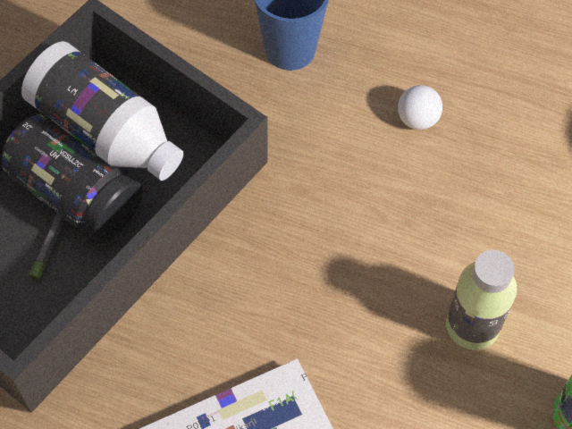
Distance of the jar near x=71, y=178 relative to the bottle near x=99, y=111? 63 mm
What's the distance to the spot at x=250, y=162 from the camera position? 1043 mm
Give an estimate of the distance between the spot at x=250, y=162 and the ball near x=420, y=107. 158 mm
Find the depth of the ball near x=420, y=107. 1064 mm
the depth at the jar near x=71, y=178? 995 mm
